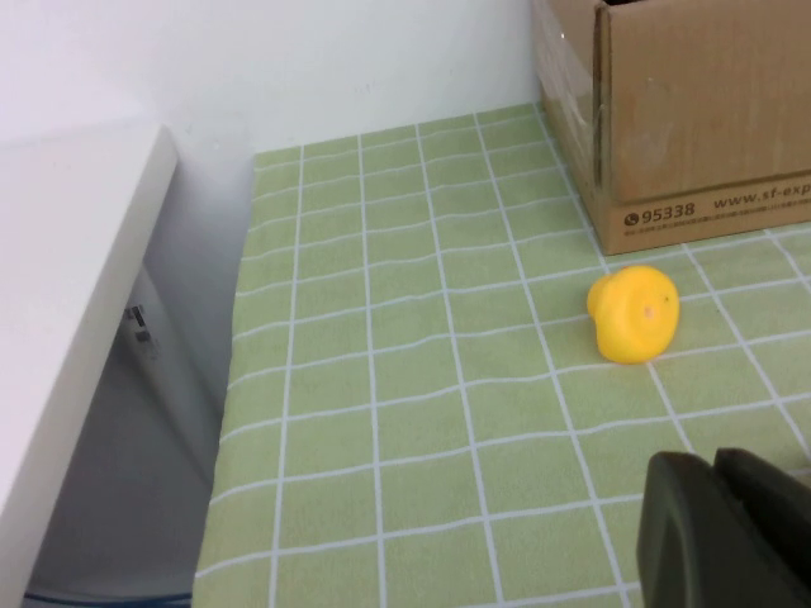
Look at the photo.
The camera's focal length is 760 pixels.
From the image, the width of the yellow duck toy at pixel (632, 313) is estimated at 46 mm.
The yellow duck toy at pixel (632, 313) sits 378 mm from the camera.
